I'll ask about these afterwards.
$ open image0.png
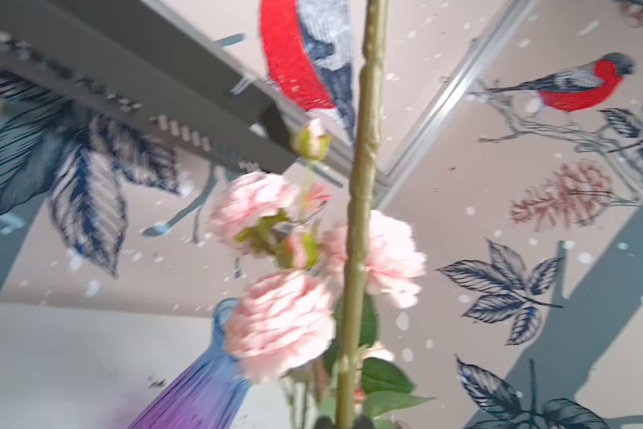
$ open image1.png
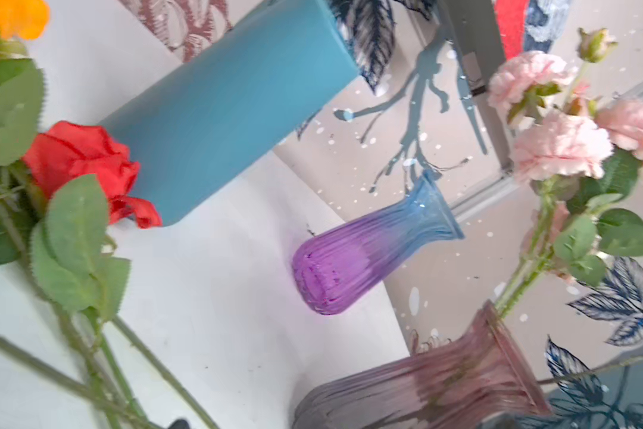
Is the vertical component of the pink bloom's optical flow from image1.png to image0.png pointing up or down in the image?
Down.
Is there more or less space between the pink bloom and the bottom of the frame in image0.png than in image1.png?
Less.
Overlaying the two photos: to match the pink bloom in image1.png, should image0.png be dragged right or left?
Right.
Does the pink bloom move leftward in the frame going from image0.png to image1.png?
No.
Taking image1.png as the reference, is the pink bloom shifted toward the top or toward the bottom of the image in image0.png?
Toward the bottom.
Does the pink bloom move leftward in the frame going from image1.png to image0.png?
Yes.
